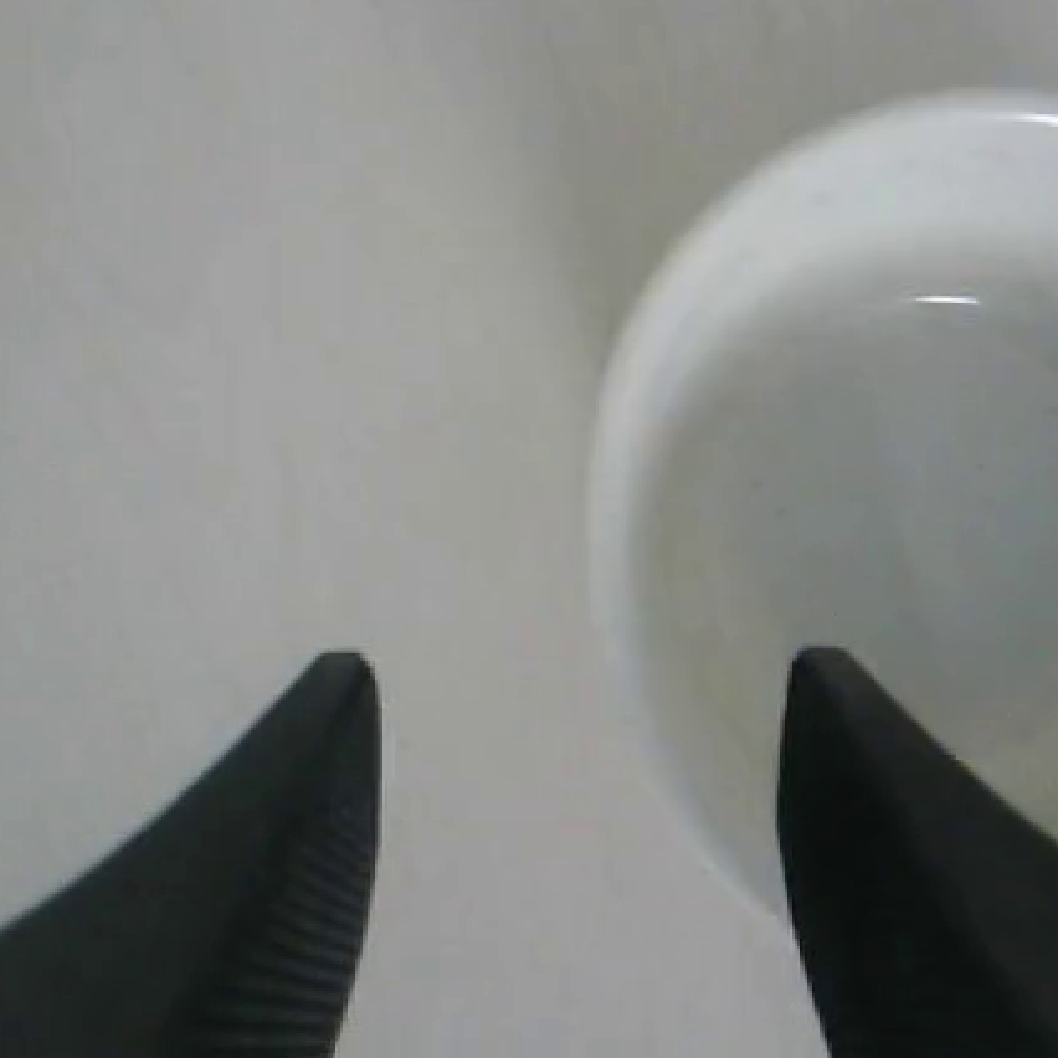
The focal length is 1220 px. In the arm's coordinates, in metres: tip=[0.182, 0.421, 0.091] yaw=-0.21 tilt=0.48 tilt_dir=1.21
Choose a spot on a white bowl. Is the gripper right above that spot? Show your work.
White bowl: pixel (997, 512)
Going straight down, the gripper lands at: (542, 667)
Error right in the picture ≈ 0.078 m
Error up in the picture ≈ 0.026 m
Picture right, in the arm's axes = (cos(yaw), sin(yaw)) = (cos(-0.21), sin(-0.21)) = (0.978, -0.208)
Picture up, in the arm's axes = (-sin(yaw), cos(yaw)) = (0.208, 0.978)
Move = error right × picture right + error up × picture up = 0.078 × (0.978, -0.208) + 0.026 × (0.208, 0.978) = (0.082, 0.009) m
Target = tip + move = (0.182, 0.421) + (0.082, 0.009) = (0.264, 0.430) m
Length of the move = √(0.082² + 0.009²) = 0.082 m
Lined up (within 0.02 m)? 0.082 ≥ 0.02, so no
